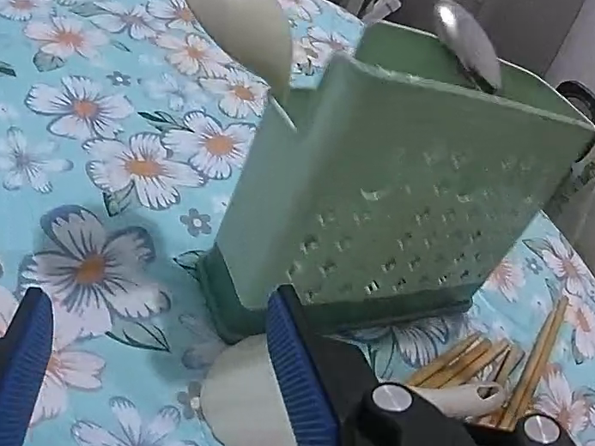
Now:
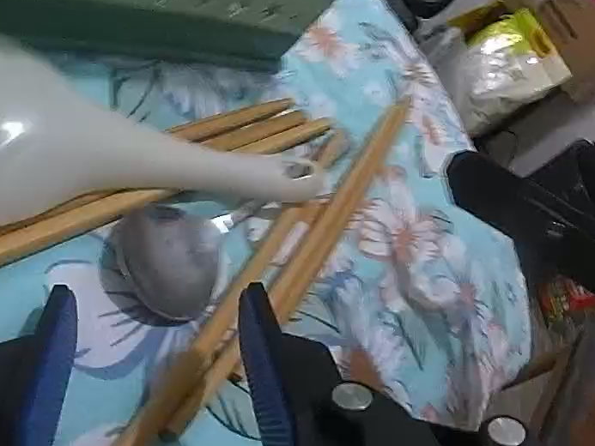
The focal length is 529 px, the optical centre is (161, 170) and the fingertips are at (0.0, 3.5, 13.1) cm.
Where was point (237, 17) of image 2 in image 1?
[442, 285]
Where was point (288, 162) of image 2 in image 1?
[479, 386]
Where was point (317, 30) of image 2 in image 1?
[494, 270]
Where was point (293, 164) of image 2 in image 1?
[483, 387]
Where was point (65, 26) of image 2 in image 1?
[336, 318]
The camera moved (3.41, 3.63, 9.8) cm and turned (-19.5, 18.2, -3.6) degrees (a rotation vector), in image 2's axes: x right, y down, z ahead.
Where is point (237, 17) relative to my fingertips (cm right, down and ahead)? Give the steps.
In image 1: (442, 285)
Lens distortion: too large to triangulate
Depth by eye ≈ 20.7 cm
Right of the camera ≈ 3.1 cm
Down from the camera ≈ -6.2 cm
From the fingertips = (right, down, depth) − fingertips = (3.1, -6.2, 20.7) − (0.0, 3.5, 13.1) = (3.1, -9.7, 7.6) cm
Between the fingers? no
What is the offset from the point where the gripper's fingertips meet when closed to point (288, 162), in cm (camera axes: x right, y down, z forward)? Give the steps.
In image 1: (479, 386)
Lens distortion: too large to triangulate
Depth by eye ≈ 18.7 cm
Right of the camera = (x − centre x) × depth / focal length = (288 − 161) × 18.7 / 529 = 4.5 cm
Down from the camera = (y − centre y) × depth / focal length = (162 − 170) × 18.7 / 529 = -0.3 cm
From the fingertips = (right, down, depth) − fingertips = (4.5, -0.3, 18.7) − (0.0, 3.5, 13.1) = (4.5, -3.8, 5.6) cm
Between the fingers? no
